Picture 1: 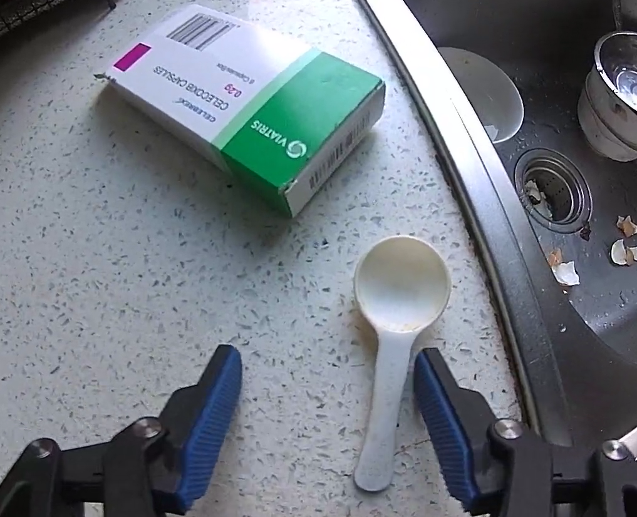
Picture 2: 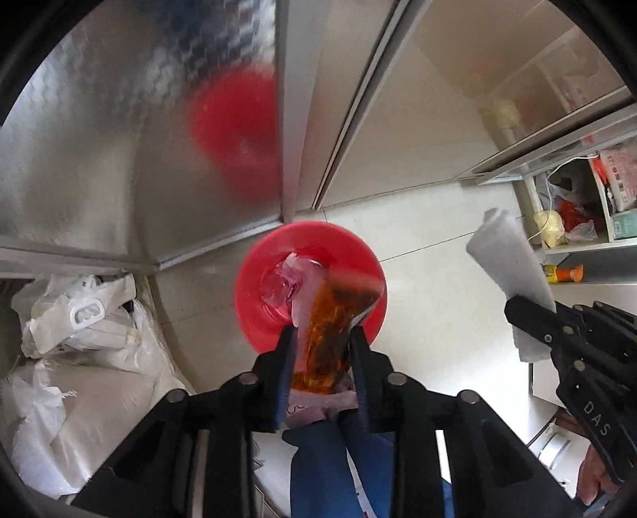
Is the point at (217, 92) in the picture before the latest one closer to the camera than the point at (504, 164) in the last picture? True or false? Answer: true
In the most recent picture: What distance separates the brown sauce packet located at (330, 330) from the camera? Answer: 0.112m
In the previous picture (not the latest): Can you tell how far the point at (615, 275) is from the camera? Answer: 0.325m
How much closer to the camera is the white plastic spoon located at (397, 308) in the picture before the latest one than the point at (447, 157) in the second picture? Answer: 0.246m
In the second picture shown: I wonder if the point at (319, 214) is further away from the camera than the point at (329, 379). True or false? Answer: true
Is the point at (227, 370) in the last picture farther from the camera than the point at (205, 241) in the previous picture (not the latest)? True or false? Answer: true
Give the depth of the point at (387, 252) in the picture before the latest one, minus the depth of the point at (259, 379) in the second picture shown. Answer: 0.040m
